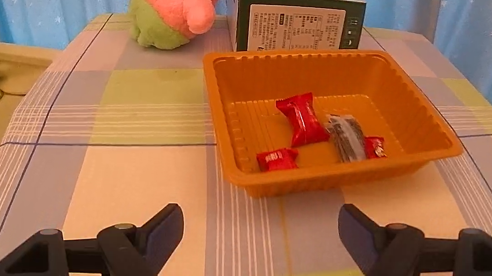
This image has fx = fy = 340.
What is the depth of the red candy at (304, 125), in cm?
42.8
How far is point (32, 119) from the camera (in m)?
0.402
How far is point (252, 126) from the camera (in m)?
0.434
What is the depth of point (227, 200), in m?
0.347
